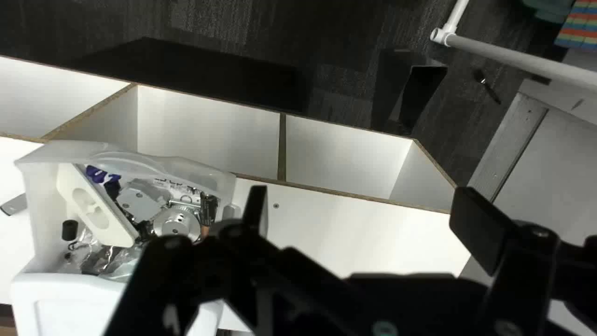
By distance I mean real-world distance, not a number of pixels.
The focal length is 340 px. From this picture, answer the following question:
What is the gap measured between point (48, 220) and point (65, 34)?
1.052m

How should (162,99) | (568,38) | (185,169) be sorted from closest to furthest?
(185,169) < (162,99) < (568,38)

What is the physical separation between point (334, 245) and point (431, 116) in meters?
0.916

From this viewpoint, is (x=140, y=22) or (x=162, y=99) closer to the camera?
(x=162, y=99)

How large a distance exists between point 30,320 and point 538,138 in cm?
149.1

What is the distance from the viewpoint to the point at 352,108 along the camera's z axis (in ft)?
4.011

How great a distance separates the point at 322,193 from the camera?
45.8 cm

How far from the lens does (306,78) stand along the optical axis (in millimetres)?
1167

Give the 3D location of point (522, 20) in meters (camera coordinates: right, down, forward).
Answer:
(0.721, -0.485, 1.111)

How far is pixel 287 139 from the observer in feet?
2.432

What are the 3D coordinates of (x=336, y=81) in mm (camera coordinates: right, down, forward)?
(126, -302, 1175)

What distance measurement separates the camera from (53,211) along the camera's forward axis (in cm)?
30.5

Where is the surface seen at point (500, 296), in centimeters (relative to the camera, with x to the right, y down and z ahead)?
(4.5, 2.9, 7.8)

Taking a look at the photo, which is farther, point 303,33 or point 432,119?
point 432,119

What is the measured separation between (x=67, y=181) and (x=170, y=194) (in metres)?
0.084

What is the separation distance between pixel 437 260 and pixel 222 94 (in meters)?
0.527

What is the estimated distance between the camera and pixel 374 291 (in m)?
0.087

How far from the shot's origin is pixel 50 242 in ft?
1.026

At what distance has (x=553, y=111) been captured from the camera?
122.0cm

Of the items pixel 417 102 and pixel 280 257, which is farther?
pixel 417 102

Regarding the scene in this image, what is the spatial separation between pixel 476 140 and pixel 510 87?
215 millimetres

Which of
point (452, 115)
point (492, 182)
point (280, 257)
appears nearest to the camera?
point (280, 257)

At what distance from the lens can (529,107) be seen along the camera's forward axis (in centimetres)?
124.3
